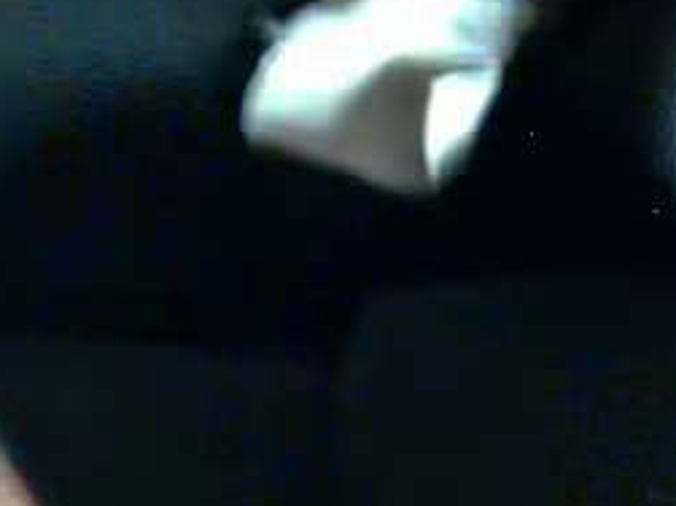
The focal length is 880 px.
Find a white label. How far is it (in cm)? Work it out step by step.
Pixel: (386, 76)
Opposite edges: (264, 22), (495, 96)
Apparent span = √((495 - 264)² + (96 - 22)²) = 243 px
True span ≈ 3.1 cm
Depth = focal length × true span / apparent span = 880 × 3.1 / 243 = 11.2 cm
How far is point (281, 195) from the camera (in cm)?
11.1
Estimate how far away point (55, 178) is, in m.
0.106
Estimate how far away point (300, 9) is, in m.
0.108
